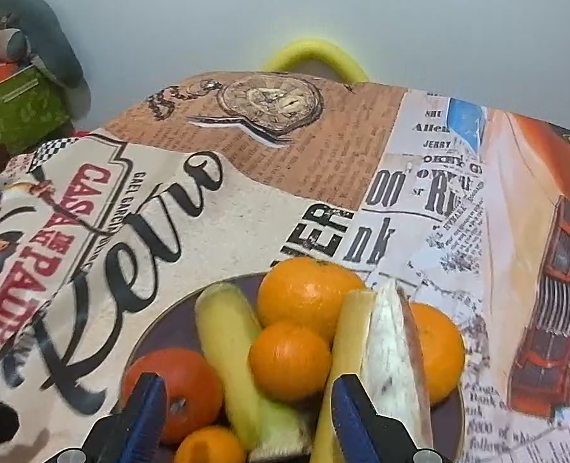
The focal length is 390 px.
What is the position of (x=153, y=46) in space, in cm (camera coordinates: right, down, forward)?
(-43.7, -66.8, 123.1)

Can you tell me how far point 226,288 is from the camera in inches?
9.12

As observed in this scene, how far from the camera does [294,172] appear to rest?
1.305 feet

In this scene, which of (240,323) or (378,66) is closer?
(240,323)

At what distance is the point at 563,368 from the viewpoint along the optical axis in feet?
0.706

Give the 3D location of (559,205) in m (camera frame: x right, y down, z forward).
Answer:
(0.271, -0.036, 0.321)

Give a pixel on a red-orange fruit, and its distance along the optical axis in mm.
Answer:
[181,392], 161 mm

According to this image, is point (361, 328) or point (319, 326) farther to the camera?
point (319, 326)

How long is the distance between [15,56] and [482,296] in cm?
157.7

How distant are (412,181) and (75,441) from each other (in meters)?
0.358

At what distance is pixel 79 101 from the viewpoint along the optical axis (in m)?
1.419

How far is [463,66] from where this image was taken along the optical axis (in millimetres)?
1049

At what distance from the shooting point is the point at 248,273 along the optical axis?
30.3 cm

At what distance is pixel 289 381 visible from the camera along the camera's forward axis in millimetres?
163

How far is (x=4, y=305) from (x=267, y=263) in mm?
219

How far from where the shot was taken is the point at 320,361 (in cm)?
16.9

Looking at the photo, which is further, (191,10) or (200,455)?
(191,10)

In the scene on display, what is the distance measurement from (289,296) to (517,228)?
0.232 meters

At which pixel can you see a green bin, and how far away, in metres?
(2,115), 1.095 metres

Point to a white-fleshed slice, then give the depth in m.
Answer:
(391, 351), 0.139 m

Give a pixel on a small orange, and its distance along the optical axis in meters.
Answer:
(289, 360), 0.165 meters
